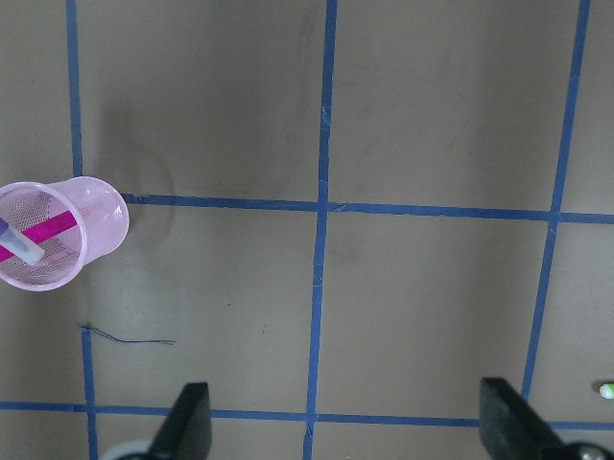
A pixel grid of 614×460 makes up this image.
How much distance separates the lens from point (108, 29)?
16.55 inches

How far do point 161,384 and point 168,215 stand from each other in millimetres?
192

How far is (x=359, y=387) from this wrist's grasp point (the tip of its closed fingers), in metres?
0.358

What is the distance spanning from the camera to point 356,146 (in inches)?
17.44

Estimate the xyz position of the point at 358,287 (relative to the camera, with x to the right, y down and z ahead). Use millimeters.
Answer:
(52, 61, 472)

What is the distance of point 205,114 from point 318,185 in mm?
131

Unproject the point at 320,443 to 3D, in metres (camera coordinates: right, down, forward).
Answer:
(0.014, 0.244, 0.509)

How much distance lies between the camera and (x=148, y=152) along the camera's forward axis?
444mm

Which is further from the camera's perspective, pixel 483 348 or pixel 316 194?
pixel 483 348

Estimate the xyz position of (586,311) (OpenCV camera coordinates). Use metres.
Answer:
(0.298, 0.088, 0.478)

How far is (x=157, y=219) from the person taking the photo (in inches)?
17.99

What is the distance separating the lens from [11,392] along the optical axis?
495mm

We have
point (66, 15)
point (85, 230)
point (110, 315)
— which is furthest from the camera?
point (110, 315)

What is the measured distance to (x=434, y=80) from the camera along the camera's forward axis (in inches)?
16.96

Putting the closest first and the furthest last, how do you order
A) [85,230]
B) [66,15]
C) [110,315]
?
[85,230]
[66,15]
[110,315]

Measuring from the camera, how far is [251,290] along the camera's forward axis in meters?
0.472

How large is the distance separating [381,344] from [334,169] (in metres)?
0.197

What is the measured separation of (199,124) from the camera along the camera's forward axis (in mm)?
438

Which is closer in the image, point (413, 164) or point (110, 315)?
point (413, 164)

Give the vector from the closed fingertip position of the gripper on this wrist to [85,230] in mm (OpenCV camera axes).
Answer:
(-193, -57, 201)

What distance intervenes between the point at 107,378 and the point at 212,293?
0.508 ft

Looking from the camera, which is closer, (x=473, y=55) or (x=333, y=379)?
(x=473, y=55)

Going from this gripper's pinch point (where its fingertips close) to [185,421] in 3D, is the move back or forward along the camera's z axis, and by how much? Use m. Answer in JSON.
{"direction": "back", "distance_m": 0.040}

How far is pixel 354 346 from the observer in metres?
0.485

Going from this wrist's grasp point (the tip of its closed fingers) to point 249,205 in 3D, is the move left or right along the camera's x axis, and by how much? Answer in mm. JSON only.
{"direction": "left", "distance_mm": 72}

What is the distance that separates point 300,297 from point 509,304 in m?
0.223

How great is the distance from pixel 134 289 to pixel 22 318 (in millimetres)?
128
